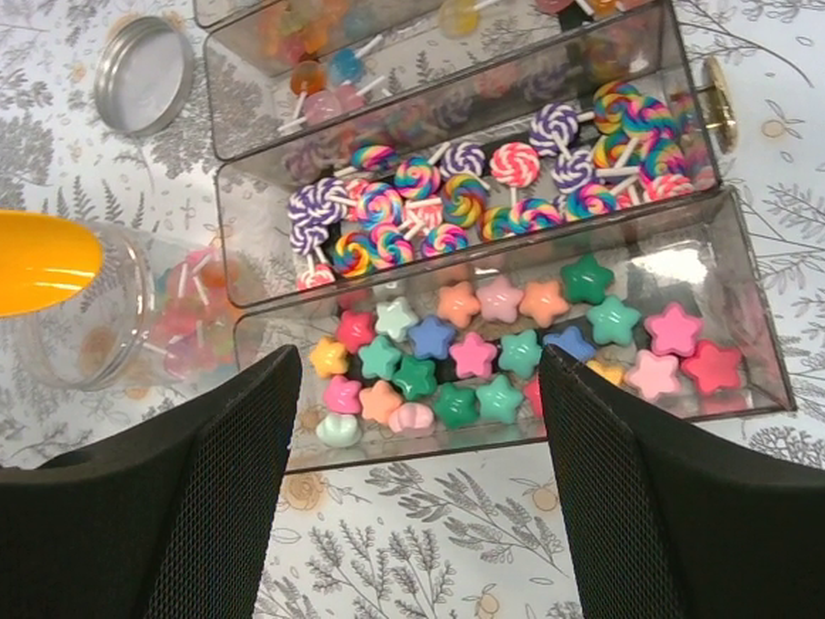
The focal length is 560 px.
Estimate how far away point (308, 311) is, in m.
0.293
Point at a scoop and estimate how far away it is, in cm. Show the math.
Location: (33, 260)
Edge pixels: (35, 213), (35, 310)
Apparent size = 310 - 213 = 97 px
Actual size: about 4.7 cm
Depth = focal length * actual size / apparent size = 560 * 4.7 / 97 = 27.1 cm
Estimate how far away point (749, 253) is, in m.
0.189
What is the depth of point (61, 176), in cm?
42.9
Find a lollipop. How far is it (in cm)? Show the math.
Location: (446, 239)
Edge pixels: (420, 246), (464, 233)
Apparent size = sqrt((464 - 420)^2 + (246 - 233)^2) = 46 px
Actual size: about 2.4 cm
Depth = focal length * actual size / apparent size = 560 * 2.4 / 46 = 29.2 cm
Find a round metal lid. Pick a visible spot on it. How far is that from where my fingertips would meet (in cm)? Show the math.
Where the fingertips would meet: at (418, 356), depth: about 14.9 cm
Round metal lid: at (144, 78), depth: about 40.7 cm
Ahead = object depth - fingertip depth = 40.7 - 14.9 = 25.8 cm
Right of the fingertips: about -20.4 cm
Down from the fingertips: about -17.1 cm
Distance = sqrt(ahead^2 + right^2 + down^2) = sqrt(25.8^2 + (-20.4)^2 + (-17.1)^2) = 37.1 cm
